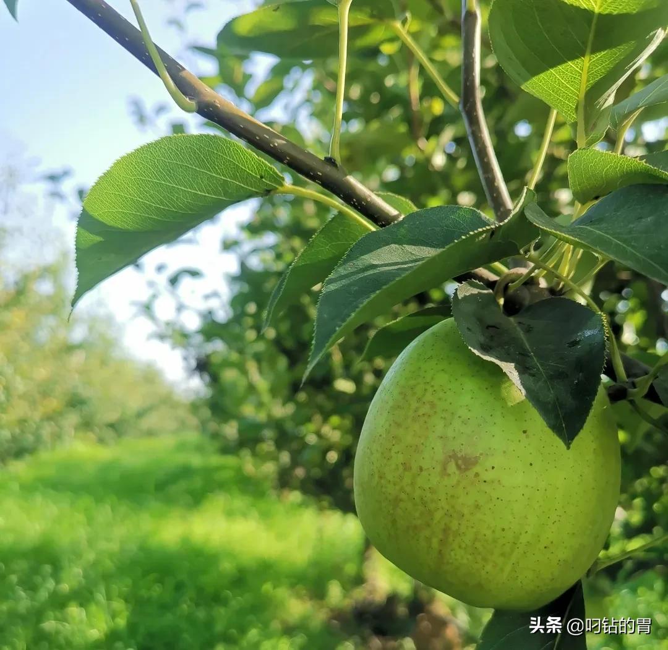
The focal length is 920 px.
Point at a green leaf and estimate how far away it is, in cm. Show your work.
Position in the image: (410, 264)
Edges: (316, 316), (532, 193)
Apparent span = √((532 − 316)² + (316 − 193)²) = 249 px
Actual span ≈ 6.4 cm
Depth = focal length × actual span ÷ apparent span = 920 × 6.4 ÷ 249 = 23.6 cm
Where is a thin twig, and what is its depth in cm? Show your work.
Position in the image: (425, 64)
Edges: (394, 21), (458, 106)
Apparent span = √((458 − 394)² + (106 − 21)²) = 106 px
Actual span ≈ 4.2 cm
Depth = focal length × actual span ÷ apparent span = 920 × 4.2 ÷ 106 = 36.5 cm
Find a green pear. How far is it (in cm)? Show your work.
Position in the image: (480, 479)
Edges: (378, 389), (582, 573)
Apparent span = √((582 − 378)² + (573 − 389)²) = 275 px
Actual span ≈ 8.2 cm
Depth = focal length × actual span ÷ apparent span = 920 × 8.2 ÷ 275 = 27.4 cm
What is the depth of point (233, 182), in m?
0.288
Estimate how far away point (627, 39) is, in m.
0.276
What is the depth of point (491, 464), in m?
0.266
